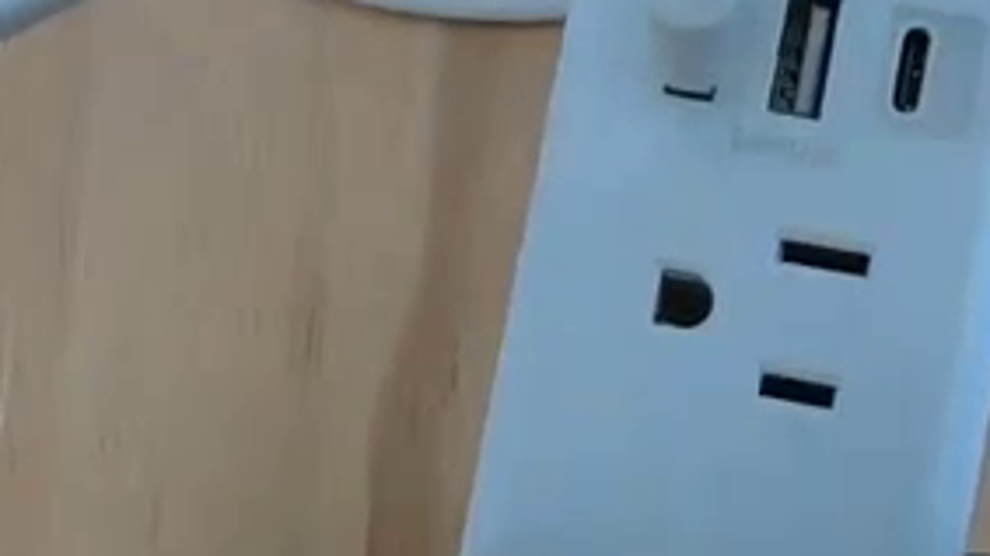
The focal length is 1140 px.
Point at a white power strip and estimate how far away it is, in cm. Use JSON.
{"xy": [732, 456], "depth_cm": 10.0}
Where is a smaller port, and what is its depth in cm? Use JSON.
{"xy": [911, 75], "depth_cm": 9.9}
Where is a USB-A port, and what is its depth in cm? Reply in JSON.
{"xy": [809, 15], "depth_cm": 10.0}
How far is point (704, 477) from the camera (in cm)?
10.0
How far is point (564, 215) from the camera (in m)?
0.101
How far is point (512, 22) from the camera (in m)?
0.145
